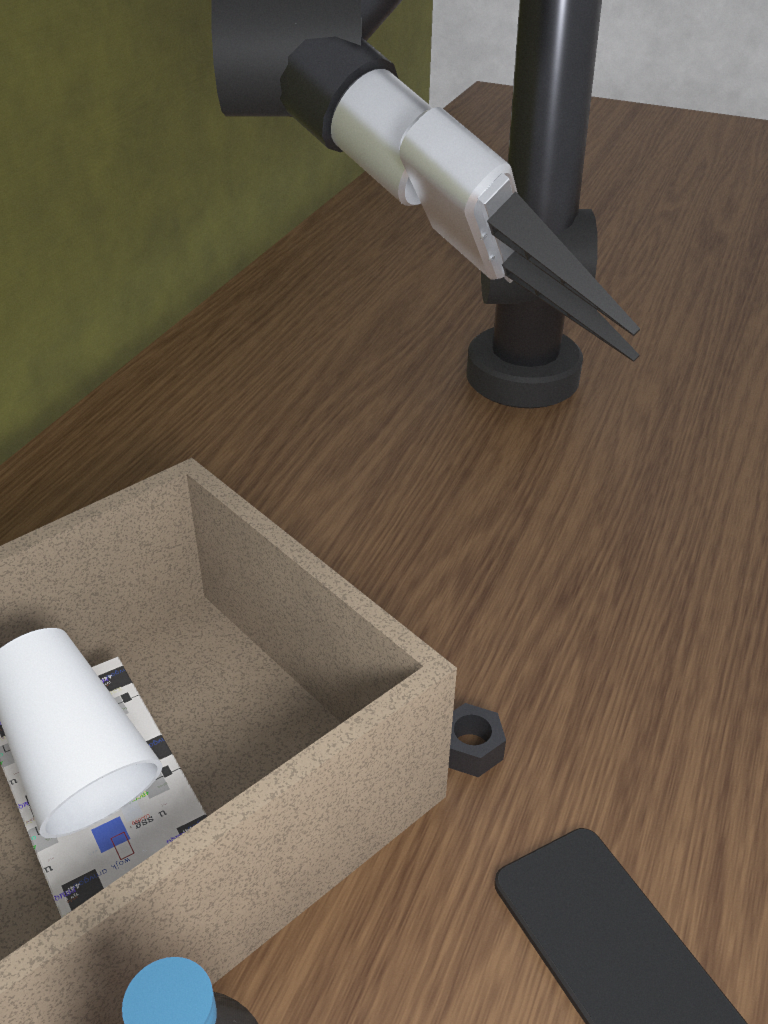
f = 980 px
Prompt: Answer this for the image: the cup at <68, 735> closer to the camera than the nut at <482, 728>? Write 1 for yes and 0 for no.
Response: 1

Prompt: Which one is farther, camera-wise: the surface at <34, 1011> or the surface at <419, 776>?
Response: The surface at <419, 776>

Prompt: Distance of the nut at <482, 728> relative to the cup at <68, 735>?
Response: Approx. 267 mm

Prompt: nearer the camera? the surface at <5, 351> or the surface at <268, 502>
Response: The surface at <268, 502>

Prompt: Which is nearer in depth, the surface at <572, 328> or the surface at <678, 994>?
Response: The surface at <678, 994>

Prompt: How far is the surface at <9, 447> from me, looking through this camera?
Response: Approx. 1028 mm

